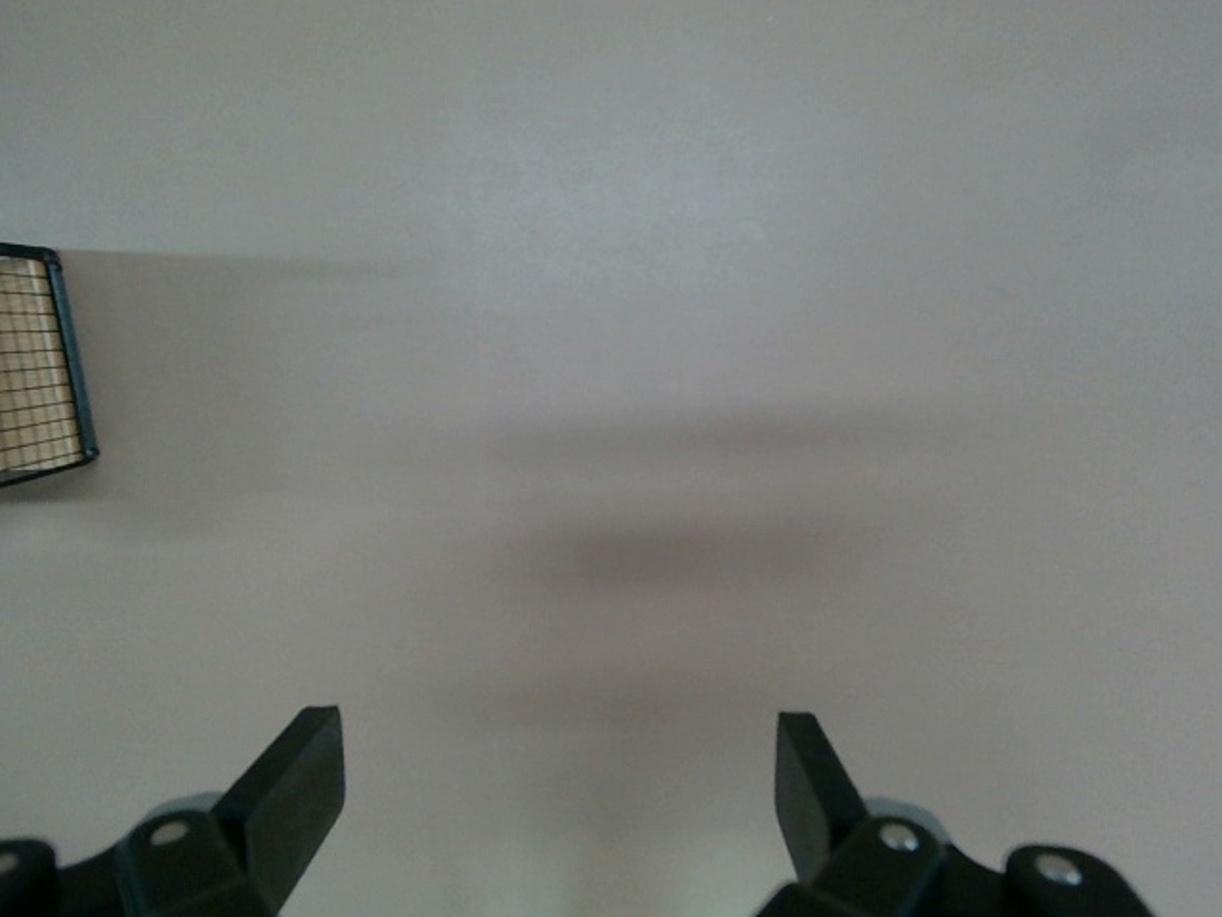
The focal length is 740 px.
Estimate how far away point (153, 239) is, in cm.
52.4
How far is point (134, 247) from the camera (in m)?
0.525
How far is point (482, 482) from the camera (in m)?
0.552
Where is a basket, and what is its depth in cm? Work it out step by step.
Pixel: (42, 362)
Opposite edges: (48, 249), (48, 474)
Apparent span = 474 - 249 = 225 px
Actual span ≈ 16.2 cm
Distance from the camera = focal length * actual span / apparent span = 740 * 16.2 / 225 = 53.3 cm
